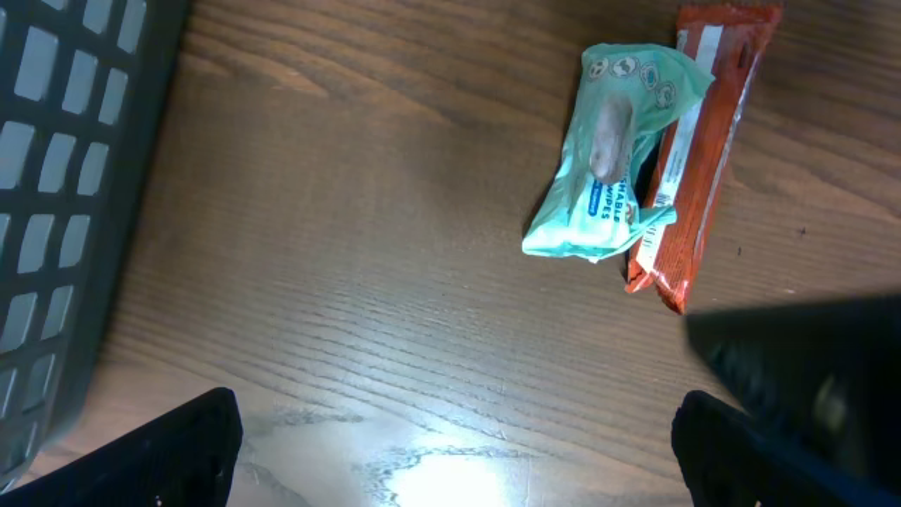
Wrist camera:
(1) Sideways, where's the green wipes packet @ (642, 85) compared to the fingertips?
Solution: 93 mm to the right
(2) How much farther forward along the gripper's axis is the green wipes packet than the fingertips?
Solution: 166 mm
